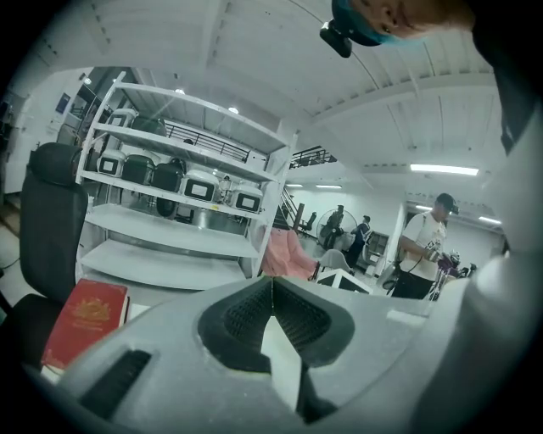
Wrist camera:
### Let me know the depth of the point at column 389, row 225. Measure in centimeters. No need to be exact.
approximately 309 centimeters

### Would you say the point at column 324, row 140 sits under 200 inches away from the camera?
yes

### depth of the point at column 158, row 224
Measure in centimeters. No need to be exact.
approximately 114 centimeters

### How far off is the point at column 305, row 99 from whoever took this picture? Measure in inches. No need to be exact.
approximately 63 inches

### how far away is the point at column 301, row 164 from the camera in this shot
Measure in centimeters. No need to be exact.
approximately 588 centimeters

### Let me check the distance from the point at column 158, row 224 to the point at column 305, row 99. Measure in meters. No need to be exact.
approximately 2.69 meters

